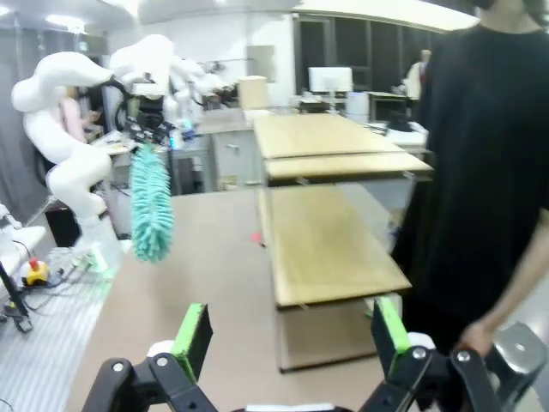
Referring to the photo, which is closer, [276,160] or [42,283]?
[276,160]

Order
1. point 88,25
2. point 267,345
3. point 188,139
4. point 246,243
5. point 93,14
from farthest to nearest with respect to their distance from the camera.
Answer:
point 88,25, point 93,14, point 188,139, point 246,243, point 267,345

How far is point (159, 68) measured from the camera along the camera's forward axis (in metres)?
0.702

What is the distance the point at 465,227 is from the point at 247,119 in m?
2.013

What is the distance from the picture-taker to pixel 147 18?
4.532 meters

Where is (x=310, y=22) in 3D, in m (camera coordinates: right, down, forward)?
(0.735, -4.105, 5.677)

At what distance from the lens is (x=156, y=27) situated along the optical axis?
491.7 cm

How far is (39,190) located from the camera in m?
3.473

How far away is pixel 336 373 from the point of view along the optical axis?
471 millimetres

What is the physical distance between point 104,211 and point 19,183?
137.45 inches

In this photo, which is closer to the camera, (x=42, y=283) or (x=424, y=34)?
(x=42, y=283)

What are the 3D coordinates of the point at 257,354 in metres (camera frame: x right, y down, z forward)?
(-0.032, 0.250, 0.519)

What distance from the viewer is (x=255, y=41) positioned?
18.132 ft

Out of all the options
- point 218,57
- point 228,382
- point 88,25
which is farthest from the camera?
point 218,57

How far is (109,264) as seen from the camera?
3.151 feet

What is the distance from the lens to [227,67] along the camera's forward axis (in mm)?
5675

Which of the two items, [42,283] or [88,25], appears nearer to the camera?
[42,283]

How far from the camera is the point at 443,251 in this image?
592mm

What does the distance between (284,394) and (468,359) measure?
1.430 feet

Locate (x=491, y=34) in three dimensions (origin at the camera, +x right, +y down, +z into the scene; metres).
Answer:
(0.404, -0.339, 0.404)

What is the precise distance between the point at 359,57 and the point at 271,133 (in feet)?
22.710

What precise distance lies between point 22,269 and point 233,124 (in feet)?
6.259

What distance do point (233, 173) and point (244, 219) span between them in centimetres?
219.9
